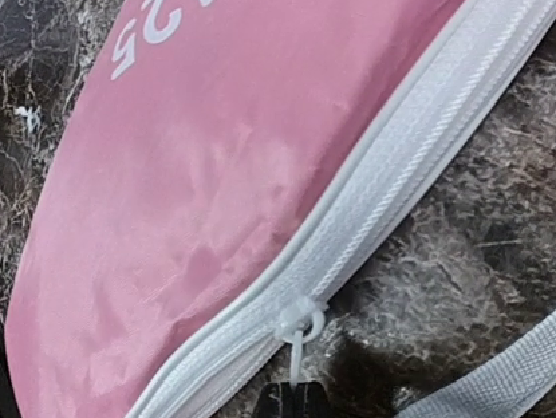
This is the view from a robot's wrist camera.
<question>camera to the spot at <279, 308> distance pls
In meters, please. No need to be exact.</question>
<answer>0.11 m</answer>
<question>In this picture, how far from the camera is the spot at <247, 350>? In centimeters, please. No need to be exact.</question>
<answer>11 cm</answer>
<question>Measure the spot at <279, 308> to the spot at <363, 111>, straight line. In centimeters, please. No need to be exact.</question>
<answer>5 cm</answer>
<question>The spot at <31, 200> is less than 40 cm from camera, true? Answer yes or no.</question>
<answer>yes</answer>
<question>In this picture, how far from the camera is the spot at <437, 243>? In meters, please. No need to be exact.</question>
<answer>0.10 m</answer>
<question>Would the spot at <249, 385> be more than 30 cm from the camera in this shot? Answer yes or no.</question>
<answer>no</answer>
